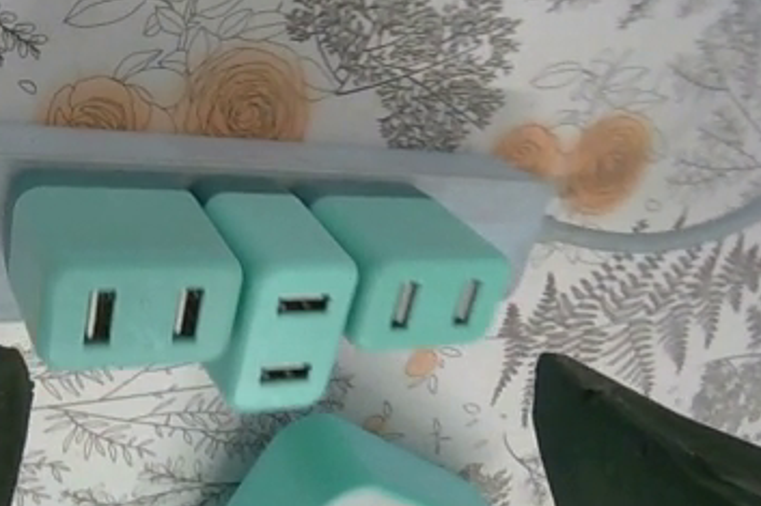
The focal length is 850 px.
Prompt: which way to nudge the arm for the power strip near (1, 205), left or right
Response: left

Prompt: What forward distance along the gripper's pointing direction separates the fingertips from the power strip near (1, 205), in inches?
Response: 2.0

